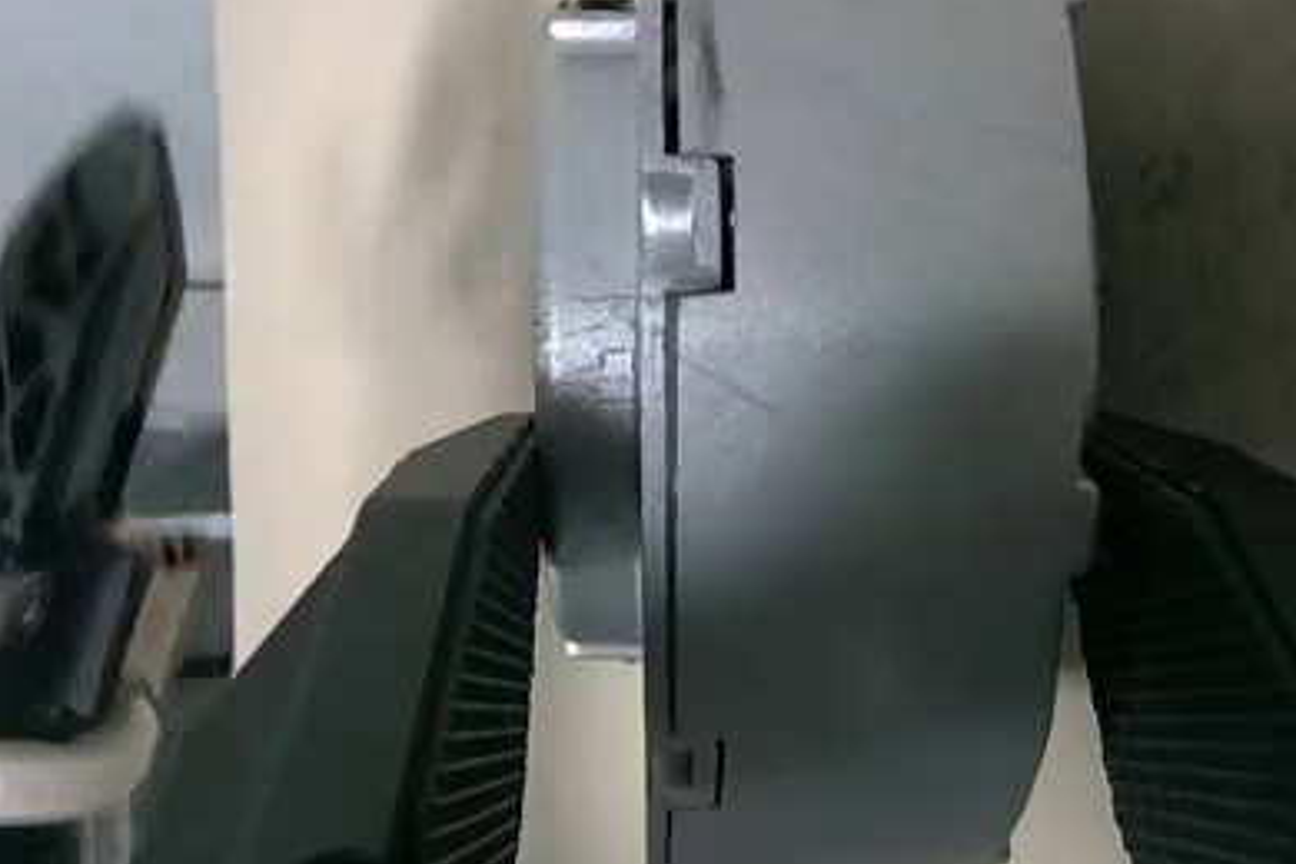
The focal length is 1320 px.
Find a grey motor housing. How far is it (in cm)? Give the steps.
Position in the image: (819, 297)
Endpoints: (540, 332), (1091, 332)
Apparent span = 1091 − 540 = 551 px
Physical span ≈ 3.6 cm
Distance = focal length × physical span ÷ apparent span = 1320 × 3.6 ÷ 551 = 8.6 cm
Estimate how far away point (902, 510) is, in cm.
8.0
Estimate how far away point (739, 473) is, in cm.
8.1
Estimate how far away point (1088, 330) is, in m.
0.080
